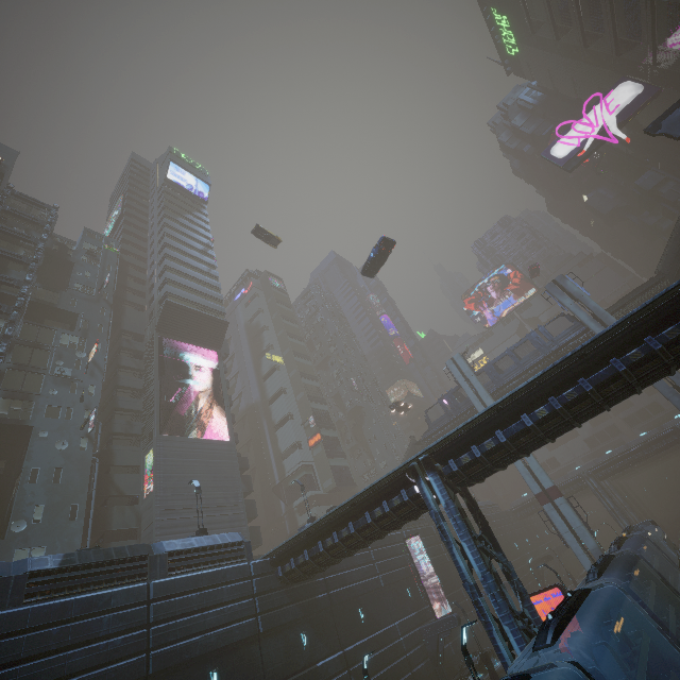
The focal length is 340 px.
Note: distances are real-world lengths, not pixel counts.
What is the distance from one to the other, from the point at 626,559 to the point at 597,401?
1245 cm

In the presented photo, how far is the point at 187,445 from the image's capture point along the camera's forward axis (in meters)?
36.3

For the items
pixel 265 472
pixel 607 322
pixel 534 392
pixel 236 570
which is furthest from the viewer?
pixel 265 472

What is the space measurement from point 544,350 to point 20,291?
5488cm

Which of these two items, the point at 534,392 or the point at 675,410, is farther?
the point at 675,410

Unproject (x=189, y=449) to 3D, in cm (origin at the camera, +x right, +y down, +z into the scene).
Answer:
(-1599, 1169, 3616)

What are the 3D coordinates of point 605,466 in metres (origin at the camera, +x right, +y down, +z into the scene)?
(39.47, 18.91, 50.62)

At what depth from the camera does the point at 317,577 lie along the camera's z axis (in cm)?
2411

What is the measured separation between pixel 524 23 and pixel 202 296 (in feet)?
238

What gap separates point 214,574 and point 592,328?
38464 millimetres

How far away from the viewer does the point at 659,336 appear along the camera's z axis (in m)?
12.7

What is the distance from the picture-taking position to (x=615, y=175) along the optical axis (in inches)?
2864

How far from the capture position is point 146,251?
58.7 metres

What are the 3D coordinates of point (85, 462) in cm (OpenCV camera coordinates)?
(-2252, 1086, 3009)

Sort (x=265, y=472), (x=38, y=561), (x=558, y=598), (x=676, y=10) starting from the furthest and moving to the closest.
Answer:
1. (x=265, y=472)
2. (x=558, y=598)
3. (x=676, y=10)
4. (x=38, y=561)

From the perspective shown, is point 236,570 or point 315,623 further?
point 315,623

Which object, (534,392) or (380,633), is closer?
(534,392)

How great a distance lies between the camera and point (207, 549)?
2072 cm

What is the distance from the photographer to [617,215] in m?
75.8

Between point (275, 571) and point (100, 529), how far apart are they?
58.1 ft

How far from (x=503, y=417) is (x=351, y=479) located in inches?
1988

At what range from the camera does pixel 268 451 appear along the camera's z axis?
65688 mm

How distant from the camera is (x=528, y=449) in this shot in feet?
51.9
